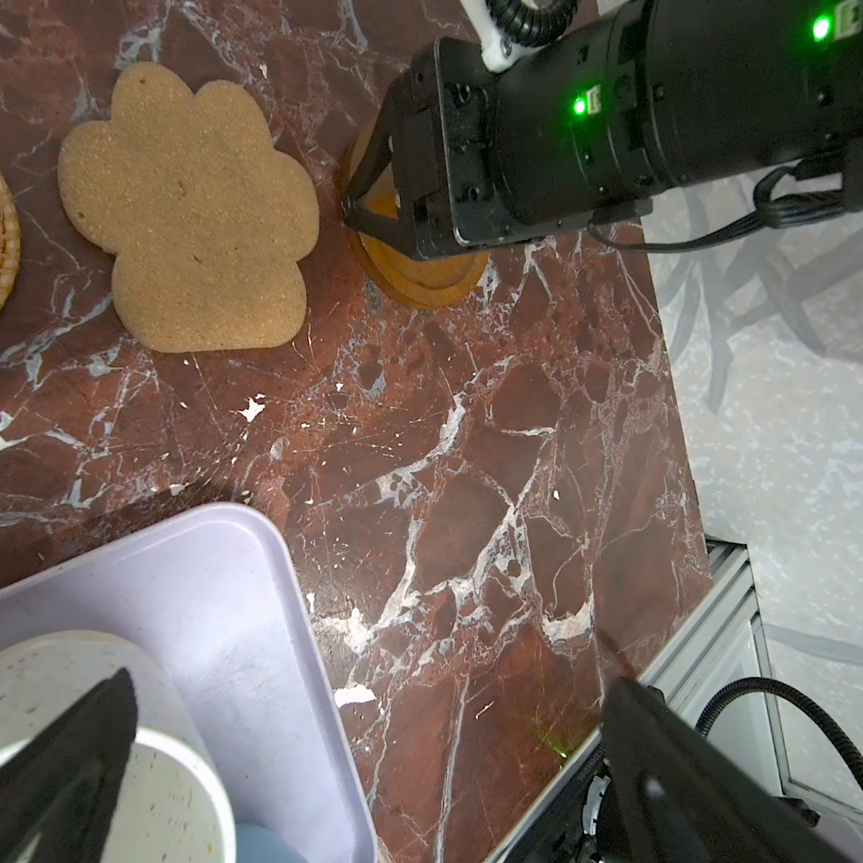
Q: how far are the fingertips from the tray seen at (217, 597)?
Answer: About 0.153 m.
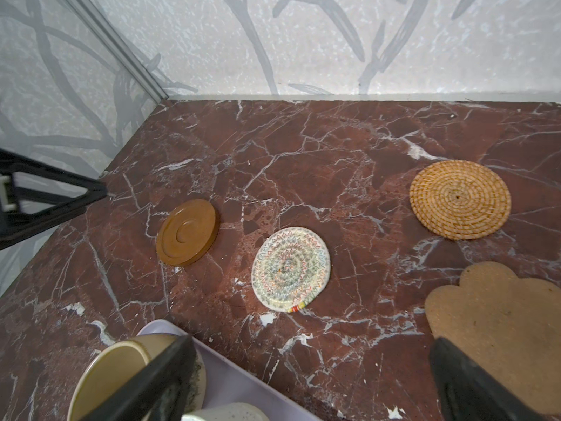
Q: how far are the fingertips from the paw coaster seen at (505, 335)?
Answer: About 0.225 m.
